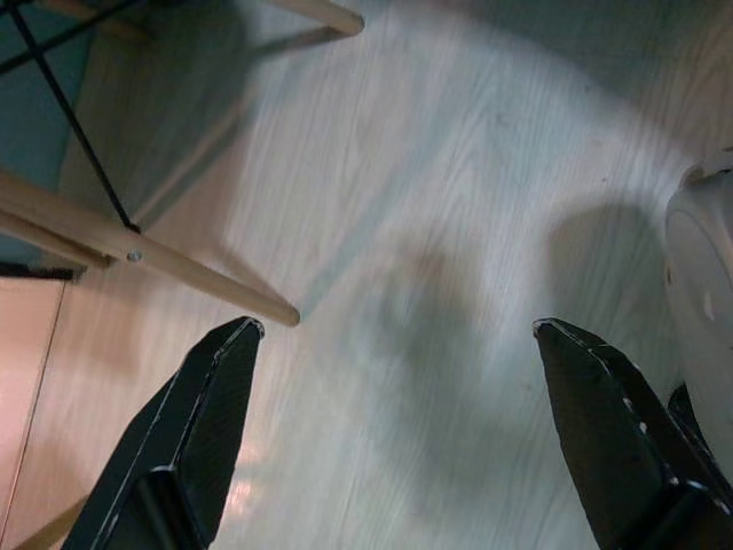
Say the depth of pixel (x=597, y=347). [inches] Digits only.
3
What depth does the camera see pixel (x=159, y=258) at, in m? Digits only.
0.41
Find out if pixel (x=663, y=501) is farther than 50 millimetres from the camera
yes
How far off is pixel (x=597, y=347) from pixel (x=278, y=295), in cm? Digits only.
51
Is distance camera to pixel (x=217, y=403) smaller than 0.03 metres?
no
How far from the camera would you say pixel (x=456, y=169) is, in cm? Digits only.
49
